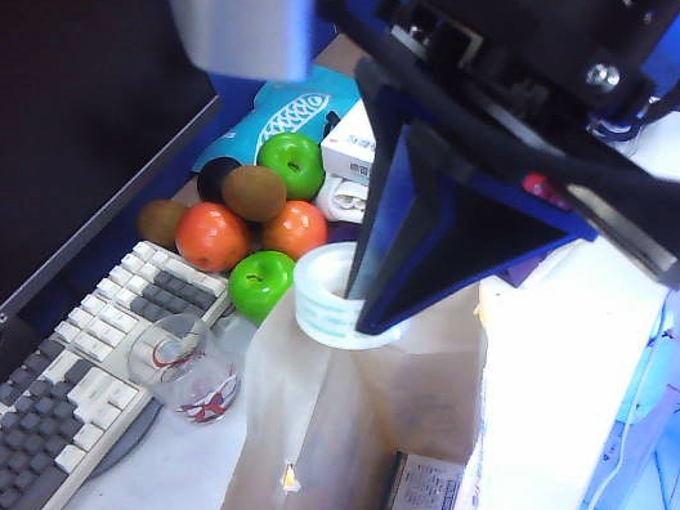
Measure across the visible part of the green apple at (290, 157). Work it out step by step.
True size ~ 7.8 cm
Edge pixels: (272, 137), (318, 189)
Size in the image = sqrt((318 - 272)**2 + (189 - 137)**2) = 69 px
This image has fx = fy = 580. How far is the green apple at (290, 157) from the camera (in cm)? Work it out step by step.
Depth = focal length * true size / size in the image = 580 * 7.8 / 69 = 65.6 cm
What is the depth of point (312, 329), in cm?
22.0
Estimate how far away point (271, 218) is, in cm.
64.5
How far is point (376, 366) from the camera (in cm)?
38.7
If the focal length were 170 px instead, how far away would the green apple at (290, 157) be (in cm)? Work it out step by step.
Depth = focal length * true size / size in the image = 170 * 7.8 / 69 = 19.2 cm
